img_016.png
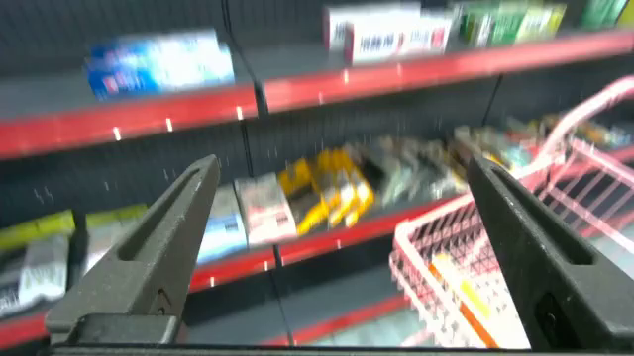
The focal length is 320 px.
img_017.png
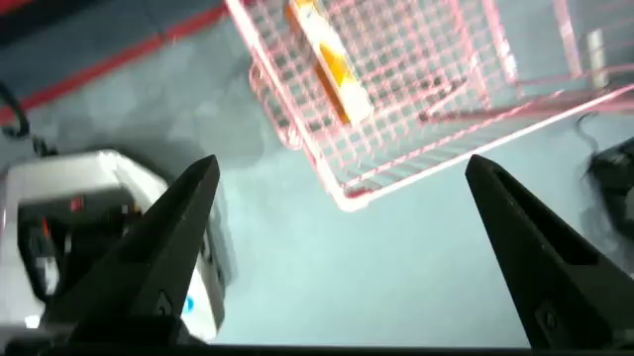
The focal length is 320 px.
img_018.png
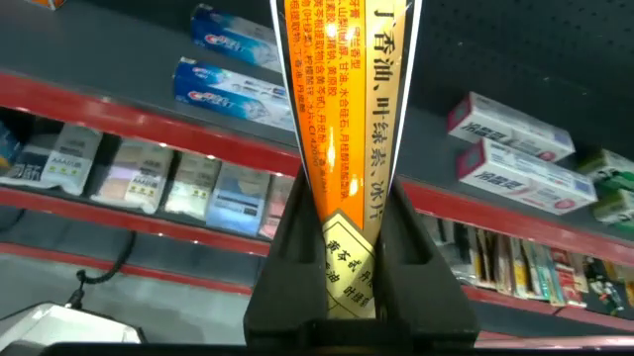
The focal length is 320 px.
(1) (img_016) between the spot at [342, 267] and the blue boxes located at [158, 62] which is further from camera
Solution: The spot at [342, 267]
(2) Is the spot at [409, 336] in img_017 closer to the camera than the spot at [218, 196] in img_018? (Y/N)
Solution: N
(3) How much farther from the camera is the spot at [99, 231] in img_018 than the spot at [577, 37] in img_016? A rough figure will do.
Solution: 328mm
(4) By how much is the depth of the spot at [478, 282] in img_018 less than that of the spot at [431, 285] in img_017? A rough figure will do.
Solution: 436mm
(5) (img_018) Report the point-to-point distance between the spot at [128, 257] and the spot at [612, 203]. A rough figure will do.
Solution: 1192mm
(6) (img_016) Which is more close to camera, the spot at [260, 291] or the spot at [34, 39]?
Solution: The spot at [34, 39]
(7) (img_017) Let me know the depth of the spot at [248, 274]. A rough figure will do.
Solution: 1176mm
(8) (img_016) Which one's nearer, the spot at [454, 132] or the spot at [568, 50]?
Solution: The spot at [568, 50]
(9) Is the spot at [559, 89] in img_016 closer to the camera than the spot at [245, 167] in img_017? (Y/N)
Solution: N
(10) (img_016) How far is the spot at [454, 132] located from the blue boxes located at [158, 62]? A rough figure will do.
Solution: 981mm
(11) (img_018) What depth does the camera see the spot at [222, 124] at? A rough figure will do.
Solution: 399mm
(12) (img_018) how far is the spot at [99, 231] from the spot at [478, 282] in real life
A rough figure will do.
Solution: 1143mm
